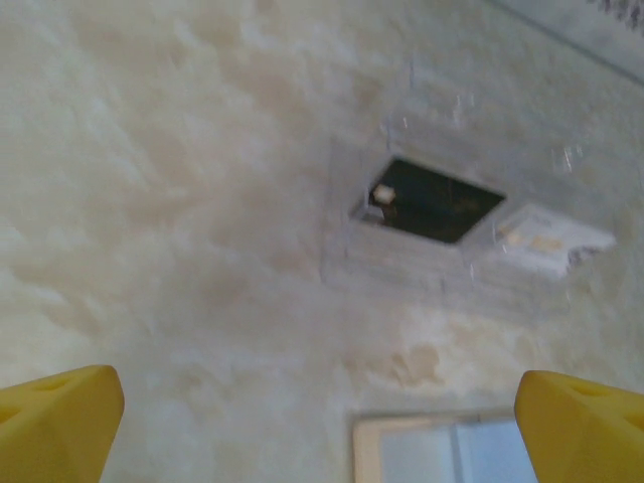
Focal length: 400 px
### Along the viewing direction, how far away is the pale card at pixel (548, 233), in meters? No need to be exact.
Roughly 0.27 meters from the viewpoint.

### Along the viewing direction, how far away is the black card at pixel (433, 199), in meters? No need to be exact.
Roughly 0.24 meters from the viewpoint.

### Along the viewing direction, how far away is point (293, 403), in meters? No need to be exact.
Roughly 0.22 meters from the viewpoint.

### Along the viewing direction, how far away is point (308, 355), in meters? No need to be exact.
Roughly 0.24 meters from the viewpoint.

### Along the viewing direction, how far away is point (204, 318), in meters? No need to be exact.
Roughly 0.22 meters from the viewpoint.

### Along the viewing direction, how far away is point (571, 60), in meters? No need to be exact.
Roughly 0.51 meters from the viewpoint.

